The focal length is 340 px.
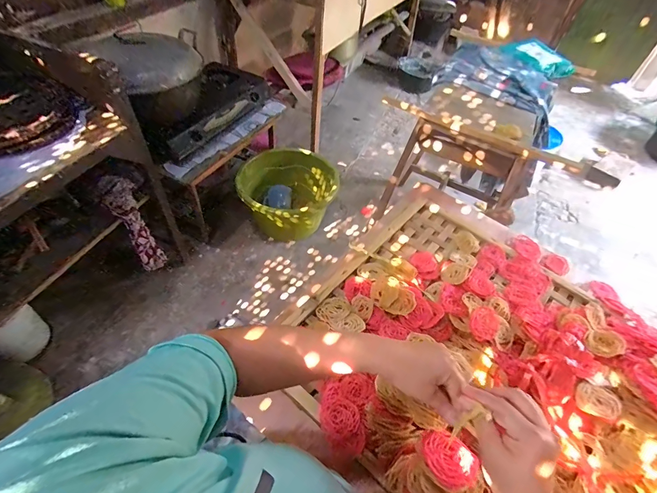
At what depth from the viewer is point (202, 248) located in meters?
1.768

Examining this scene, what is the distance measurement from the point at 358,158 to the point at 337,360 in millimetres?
2150

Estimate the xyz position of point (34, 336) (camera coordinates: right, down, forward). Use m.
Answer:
(-1.131, 0.346, 1.304)

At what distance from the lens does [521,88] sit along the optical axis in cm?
112.0

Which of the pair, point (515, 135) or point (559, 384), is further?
point (515, 135)

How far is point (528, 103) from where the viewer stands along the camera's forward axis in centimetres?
110.8

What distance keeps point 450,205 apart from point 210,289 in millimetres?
1160

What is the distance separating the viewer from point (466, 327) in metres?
0.673

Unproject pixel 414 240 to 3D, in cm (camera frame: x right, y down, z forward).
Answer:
(21.5, -1.5, 84.8)

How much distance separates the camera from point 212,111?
1.512 meters

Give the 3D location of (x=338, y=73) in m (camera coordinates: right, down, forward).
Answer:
(0.061, -1.099, 2.151)

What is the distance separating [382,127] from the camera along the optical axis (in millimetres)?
2617

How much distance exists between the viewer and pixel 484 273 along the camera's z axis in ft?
2.591

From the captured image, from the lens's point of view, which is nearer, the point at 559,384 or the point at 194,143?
the point at 559,384

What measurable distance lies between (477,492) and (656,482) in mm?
344

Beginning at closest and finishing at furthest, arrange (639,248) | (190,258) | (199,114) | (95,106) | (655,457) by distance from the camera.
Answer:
1. (655,457)
2. (95,106)
3. (199,114)
4. (190,258)
5. (639,248)

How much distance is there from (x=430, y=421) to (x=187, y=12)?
6.409ft

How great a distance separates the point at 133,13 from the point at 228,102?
0.607 meters

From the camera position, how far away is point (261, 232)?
5.832 ft

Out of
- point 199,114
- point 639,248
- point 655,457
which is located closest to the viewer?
point 655,457

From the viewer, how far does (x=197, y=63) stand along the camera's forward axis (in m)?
1.328

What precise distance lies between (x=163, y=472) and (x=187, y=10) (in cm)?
196.1

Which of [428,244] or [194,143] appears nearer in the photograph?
[428,244]
